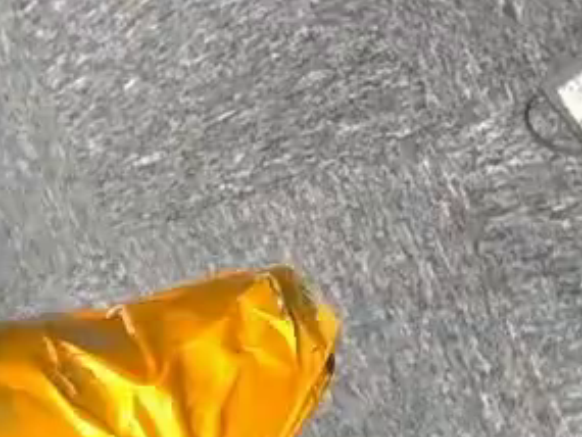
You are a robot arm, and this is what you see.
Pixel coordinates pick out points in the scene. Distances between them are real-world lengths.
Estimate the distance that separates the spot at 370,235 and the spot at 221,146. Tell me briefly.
Roughly 0.179 m.
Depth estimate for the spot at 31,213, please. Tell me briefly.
1.082 m.
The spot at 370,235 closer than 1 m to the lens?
Yes.
